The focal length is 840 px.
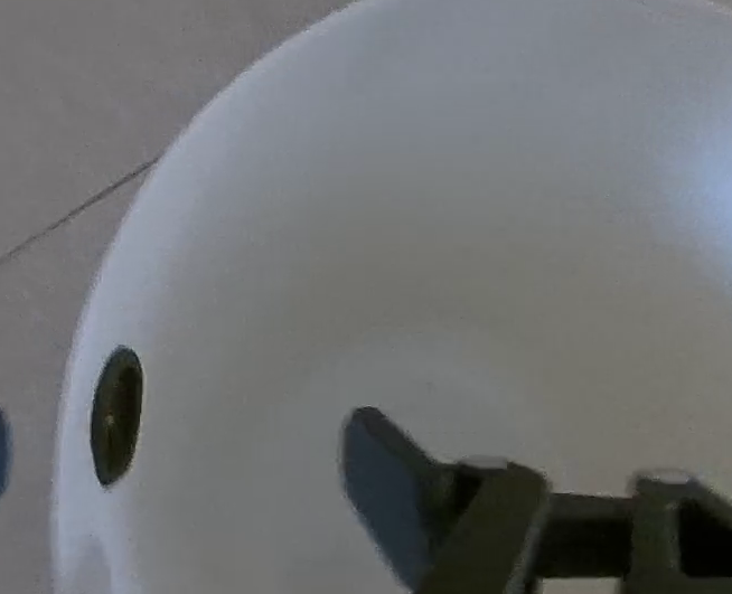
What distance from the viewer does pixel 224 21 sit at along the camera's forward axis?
0.542 meters

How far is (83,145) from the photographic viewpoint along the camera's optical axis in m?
0.503

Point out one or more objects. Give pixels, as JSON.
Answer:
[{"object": "white bin", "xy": [575, 322]}]

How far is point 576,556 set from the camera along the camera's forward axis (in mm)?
97

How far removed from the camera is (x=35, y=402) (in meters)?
0.449

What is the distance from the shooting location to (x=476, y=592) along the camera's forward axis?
77 mm

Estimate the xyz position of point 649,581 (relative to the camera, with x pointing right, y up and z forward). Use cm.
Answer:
(3.0, -2.9, 7.9)

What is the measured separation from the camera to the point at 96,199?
0.493m

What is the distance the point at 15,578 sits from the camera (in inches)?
16.36

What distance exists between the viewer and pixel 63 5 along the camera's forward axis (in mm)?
538

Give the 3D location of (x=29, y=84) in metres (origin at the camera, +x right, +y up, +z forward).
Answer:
(-0.217, 0.139, 0.515)
